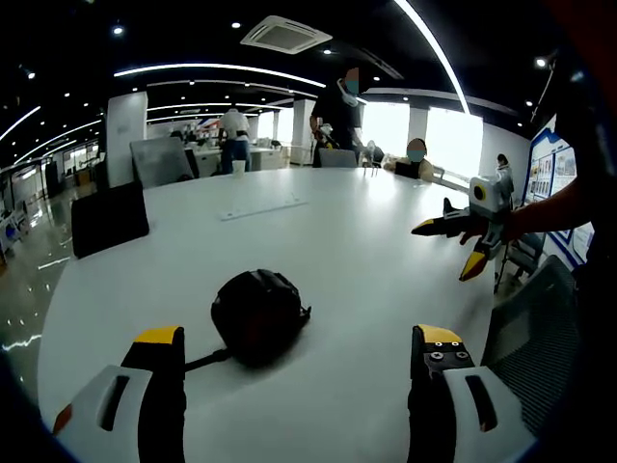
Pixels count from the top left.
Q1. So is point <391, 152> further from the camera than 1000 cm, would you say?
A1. Nope.

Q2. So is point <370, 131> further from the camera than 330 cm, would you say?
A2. Yep.

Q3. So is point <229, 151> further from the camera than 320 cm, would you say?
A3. Nope.

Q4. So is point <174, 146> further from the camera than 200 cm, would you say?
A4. Nope.

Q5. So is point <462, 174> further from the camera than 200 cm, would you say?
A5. Yep.

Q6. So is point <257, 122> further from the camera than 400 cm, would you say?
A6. Yep.

